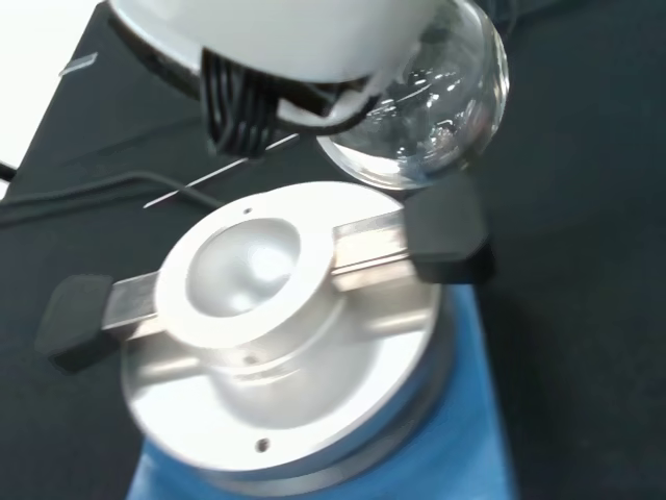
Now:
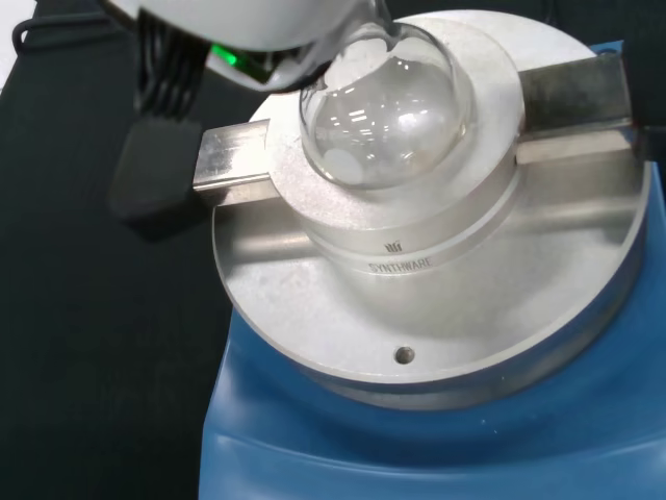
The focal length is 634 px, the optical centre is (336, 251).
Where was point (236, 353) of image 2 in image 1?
[148, 465]
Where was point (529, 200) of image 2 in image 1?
[356, 318]
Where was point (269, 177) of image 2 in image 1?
[158, 313]
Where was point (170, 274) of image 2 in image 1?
[105, 409]
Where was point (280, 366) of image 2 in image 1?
[182, 473]
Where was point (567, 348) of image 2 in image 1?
[395, 431]
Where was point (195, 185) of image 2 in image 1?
[104, 325]
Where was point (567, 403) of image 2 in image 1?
[401, 477]
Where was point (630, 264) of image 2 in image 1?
[431, 359]
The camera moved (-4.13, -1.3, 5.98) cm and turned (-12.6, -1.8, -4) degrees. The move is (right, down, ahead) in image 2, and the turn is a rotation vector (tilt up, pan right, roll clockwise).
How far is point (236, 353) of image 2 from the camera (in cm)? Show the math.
Match in image 1: (148, 465)
Lens distortion: small
With the camera's turn undone = (148, 465) rotated by (12.6, 1.8, 4) degrees = (168, 305)
Parallax in x = 168 − 236 = -68 px
Pixels from centre = 168 − 336 = -168 px
Depth = (focal length × move right − pixels from centre × move ahead) ÷ parallax = (634 × (-4.13) − (-168) × 5.98) ÷ (-68) = (-2618.42 − (-1004.64)) ÷ (-68) = -1613.78 ÷ (-68) = 23.7 cm
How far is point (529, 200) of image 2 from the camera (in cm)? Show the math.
Match in image 1: (356, 318)
Lens distortion: small
With the camera's turn undone = (356, 318) rotated by (12.6, 1.8, 4) degrees = (376, 180)
Parallax in x = 376 − 529 = -153 px
Pixels from centre = 376 − 336 = 40 px
Depth = (focal length × move right − pixels from centre × move ahead) ÷ parallax = (634 × (-4.13) − 40 × 5.98) ÷ (-153) = (-2618.42 − 239.2) ÷ (-153) = -2857.62 ÷ (-153) = 18.7 cm
